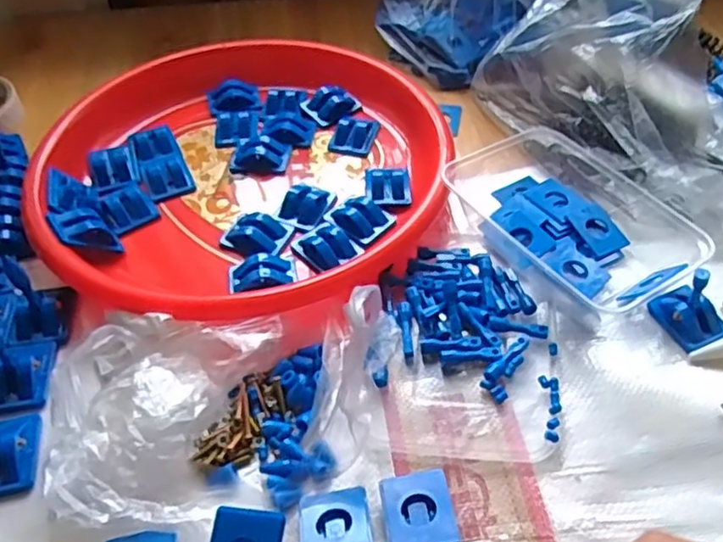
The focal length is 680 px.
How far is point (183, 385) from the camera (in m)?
0.337
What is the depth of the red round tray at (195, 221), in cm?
51.0
